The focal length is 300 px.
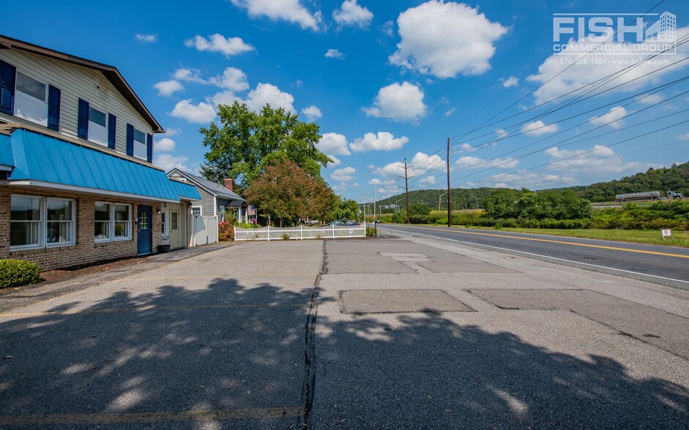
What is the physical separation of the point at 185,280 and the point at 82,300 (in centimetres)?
212

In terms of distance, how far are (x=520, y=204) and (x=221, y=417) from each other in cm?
4897

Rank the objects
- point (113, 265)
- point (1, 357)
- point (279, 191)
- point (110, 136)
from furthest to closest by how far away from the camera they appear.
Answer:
point (279, 191), point (110, 136), point (113, 265), point (1, 357)

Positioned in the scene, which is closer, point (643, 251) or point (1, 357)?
point (1, 357)

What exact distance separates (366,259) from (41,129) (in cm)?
1092

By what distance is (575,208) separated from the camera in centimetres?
3731

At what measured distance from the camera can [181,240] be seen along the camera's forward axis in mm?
17656

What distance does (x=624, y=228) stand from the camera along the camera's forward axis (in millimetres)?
29406

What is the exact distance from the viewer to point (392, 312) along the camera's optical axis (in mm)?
5086

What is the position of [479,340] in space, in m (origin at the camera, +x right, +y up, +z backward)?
(1.76, -1.64, -3.94)

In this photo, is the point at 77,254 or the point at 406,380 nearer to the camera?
the point at 406,380

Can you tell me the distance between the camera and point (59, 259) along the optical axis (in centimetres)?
924

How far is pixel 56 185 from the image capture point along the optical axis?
7844mm

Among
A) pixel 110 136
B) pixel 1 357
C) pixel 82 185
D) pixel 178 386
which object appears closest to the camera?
pixel 178 386

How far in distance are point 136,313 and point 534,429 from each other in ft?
18.5

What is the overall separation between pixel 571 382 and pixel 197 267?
32.5ft

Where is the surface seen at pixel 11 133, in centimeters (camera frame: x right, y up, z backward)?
(-816, 200, -737)

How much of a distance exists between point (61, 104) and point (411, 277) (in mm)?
13016

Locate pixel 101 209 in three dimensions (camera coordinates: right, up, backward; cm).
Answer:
(-899, 20, -1113)

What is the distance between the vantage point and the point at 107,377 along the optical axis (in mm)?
3027

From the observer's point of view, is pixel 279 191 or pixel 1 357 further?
pixel 279 191

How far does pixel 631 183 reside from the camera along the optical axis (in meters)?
60.1

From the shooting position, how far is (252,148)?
143 ft
